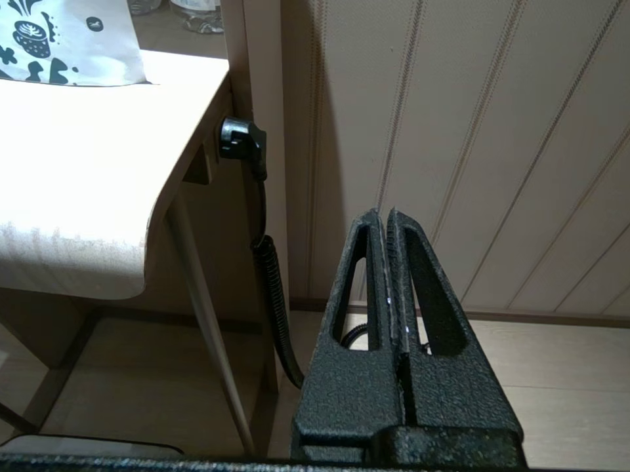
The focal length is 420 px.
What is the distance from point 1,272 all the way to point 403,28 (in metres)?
0.498

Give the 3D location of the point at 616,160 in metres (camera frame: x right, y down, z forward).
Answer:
(0.503, -0.126, 0.666)

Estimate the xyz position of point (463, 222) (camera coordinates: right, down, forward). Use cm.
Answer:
(30.0, -2.8, 83.3)

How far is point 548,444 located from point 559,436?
0.033m

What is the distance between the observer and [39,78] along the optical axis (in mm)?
367

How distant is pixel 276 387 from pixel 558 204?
2.320ft

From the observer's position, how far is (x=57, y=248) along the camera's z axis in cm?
27.0

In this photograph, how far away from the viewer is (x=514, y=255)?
35.54 inches

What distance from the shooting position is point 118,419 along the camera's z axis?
3.178 feet

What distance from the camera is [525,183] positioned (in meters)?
0.728

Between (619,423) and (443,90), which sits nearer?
(443,90)

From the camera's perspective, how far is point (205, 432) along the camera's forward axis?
37.20 inches

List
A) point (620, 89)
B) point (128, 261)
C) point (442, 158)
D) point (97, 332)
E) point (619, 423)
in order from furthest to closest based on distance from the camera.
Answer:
point (97, 332) > point (619, 423) > point (442, 158) > point (620, 89) > point (128, 261)

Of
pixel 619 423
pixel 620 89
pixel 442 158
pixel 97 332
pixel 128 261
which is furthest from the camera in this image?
pixel 97 332

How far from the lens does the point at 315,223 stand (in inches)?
34.54

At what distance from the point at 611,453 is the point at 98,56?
1112mm

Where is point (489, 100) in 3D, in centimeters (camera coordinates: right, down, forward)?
(25.9, -20.2, 60.8)

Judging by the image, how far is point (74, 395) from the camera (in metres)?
1.002

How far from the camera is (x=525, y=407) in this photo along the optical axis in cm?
90.1

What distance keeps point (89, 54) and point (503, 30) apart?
0.472 meters

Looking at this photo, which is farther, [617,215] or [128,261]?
[617,215]

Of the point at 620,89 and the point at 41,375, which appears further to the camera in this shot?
the point at 41,375

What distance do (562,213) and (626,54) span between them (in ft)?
1.065
